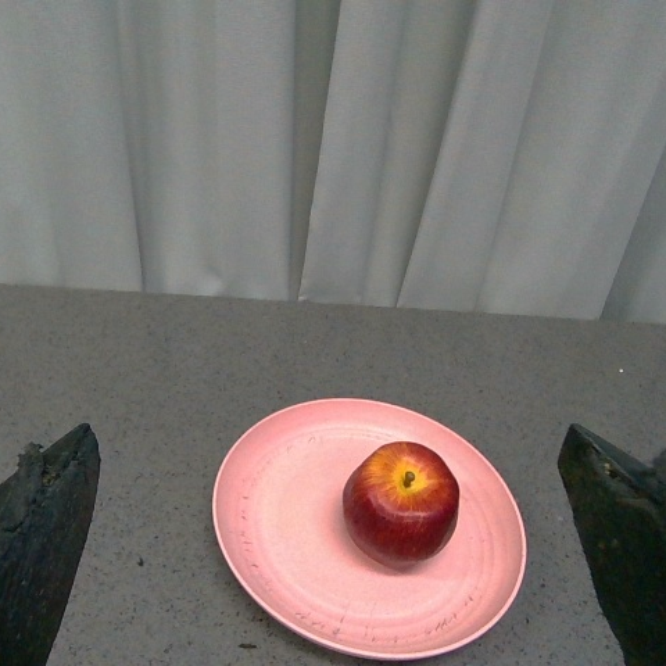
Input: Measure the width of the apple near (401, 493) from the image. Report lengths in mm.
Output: 82
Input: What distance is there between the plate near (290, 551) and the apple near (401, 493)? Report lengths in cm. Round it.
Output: 9
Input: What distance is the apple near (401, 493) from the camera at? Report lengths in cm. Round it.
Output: 36
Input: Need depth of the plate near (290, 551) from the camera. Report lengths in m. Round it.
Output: 0.40
